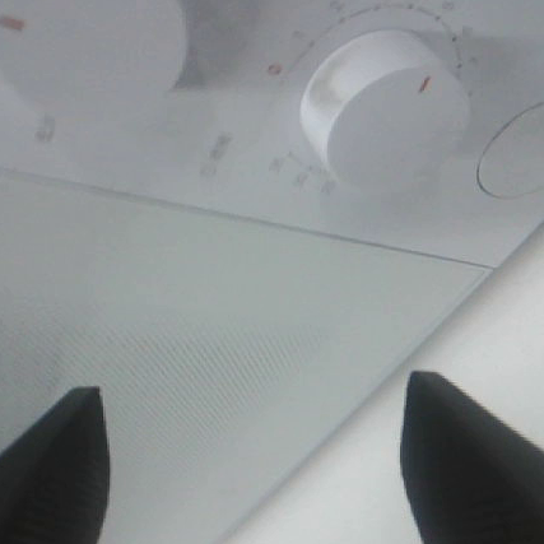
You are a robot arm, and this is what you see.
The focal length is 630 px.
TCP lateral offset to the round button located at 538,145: 9 centimeters to the right
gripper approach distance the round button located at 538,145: 8 centimeters
